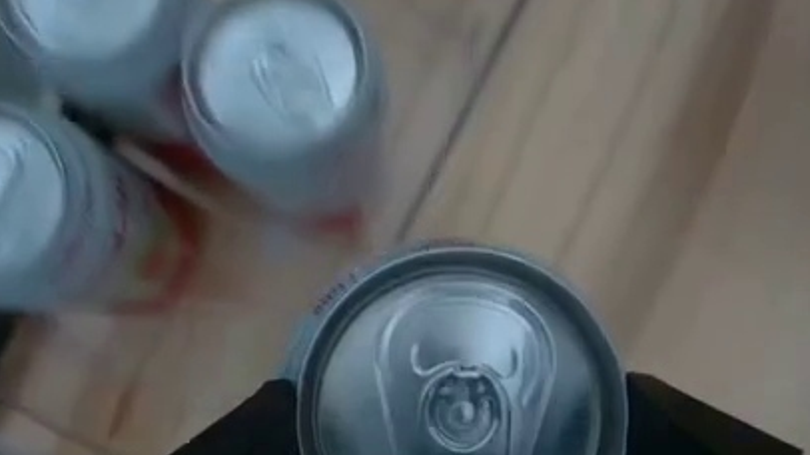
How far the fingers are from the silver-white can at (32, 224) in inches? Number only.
5.6

